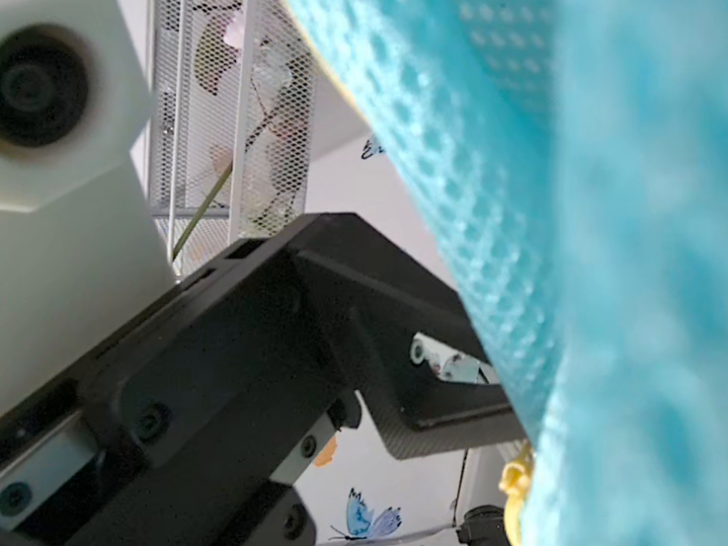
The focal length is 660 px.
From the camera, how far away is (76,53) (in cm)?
11.0

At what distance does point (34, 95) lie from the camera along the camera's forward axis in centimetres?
10.7

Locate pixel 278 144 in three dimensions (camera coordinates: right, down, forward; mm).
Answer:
(-62, -97, 561)

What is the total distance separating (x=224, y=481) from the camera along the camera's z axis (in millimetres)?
153

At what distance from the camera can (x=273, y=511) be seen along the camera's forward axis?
15.8 cm

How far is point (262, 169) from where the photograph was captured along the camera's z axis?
565 mm

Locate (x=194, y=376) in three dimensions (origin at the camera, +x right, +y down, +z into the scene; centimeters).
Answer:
(-3.1, 1.9, 14.4)

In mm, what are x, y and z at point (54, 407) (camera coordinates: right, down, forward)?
(-56, 23, 143)

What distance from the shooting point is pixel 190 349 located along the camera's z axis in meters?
0.144

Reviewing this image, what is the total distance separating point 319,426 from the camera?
17.1cm

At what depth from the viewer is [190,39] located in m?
0.618

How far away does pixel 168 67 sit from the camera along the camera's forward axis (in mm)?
626
